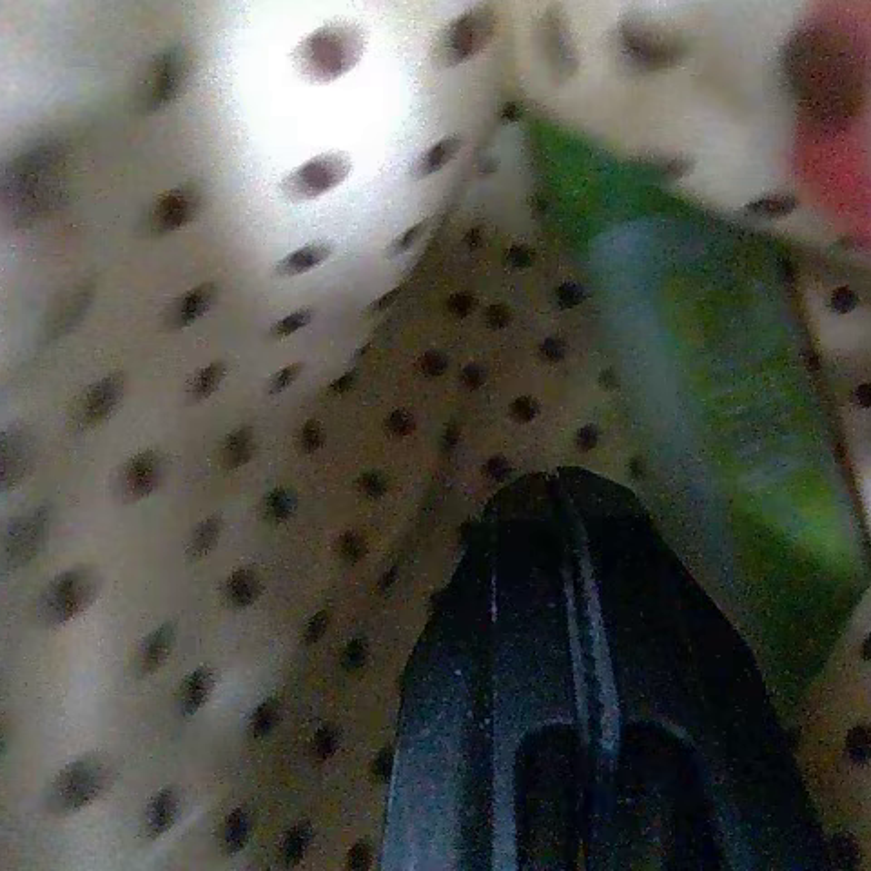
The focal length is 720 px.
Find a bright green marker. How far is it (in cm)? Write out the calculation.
Location: (719, 401)
Edge pixels: (630, 426), (821, 358)
Size in pixels = √((821 - 630)² + (426 - 358)²) = 203 px
Real size ≈ 2.8 cm
Distance from the camera = focal length · real size / size in pixels = 720 · 2.8 / 203 = 9.9 cm
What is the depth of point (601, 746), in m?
0.060
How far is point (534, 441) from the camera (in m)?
0.101
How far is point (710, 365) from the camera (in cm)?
9.4
